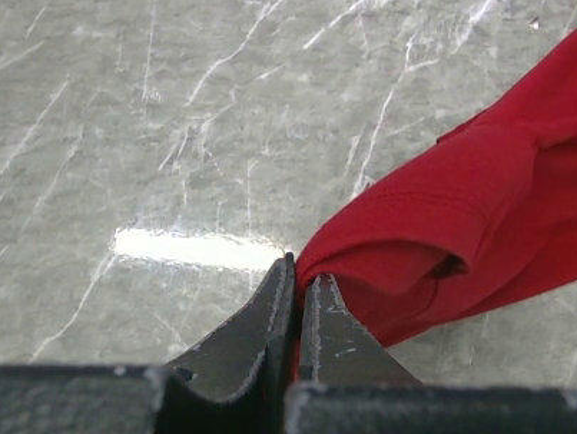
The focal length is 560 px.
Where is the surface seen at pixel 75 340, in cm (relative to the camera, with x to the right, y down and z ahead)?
(-14.6, 8.4, 39.5)

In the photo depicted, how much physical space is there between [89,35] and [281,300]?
403 mm

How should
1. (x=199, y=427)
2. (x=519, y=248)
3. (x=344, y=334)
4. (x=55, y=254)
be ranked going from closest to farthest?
(x=199, y=427) < (x=344, y=334) < (x=519, y=248) < (x=55, y=254)

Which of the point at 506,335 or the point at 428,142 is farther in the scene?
the point at 428,142

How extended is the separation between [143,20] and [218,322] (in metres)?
0.246

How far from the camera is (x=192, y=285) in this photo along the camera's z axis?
1.325ft

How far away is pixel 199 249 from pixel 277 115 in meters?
0.119

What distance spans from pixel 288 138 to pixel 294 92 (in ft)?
0.126

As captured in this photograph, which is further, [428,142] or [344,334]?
[428,142]

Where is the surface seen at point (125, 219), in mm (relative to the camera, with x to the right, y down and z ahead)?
(-117, 2, 415)

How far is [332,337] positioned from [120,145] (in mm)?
368

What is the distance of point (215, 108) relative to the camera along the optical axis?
1.428 feet

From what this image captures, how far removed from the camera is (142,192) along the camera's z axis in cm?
41.9

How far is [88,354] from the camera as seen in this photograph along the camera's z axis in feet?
1.289

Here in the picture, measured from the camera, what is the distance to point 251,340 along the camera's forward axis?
0.301ft

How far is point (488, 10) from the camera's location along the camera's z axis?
1.502 feet

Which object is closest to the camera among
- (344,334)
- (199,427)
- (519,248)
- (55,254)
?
(199,427)

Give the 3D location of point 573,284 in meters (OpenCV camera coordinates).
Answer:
(0.213, 0.051, 0.405)

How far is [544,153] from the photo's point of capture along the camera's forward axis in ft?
1.208

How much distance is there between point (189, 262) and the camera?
0.408 m

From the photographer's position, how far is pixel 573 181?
0.381 m

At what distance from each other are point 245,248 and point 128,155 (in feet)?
0.371

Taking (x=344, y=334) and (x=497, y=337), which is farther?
(x=497, y=337)
